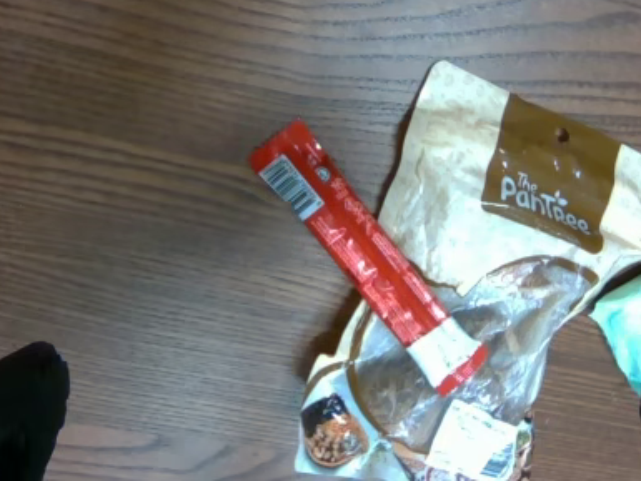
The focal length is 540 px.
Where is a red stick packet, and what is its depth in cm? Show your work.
Pixel: (290, 162)
Edge pixels: (272, 138), (467, 377)
Size in pixels = √((467 - 272)² + (377 - 138)²) = 308 px
Actual size ≈ 15.6 cm
Distance from the camera = focal length × actual size / size in pixels = 540 × 15.6 / 308 = 27.4 cm
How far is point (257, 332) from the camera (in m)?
0.290
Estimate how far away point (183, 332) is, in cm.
28.5
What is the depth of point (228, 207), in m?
0.272
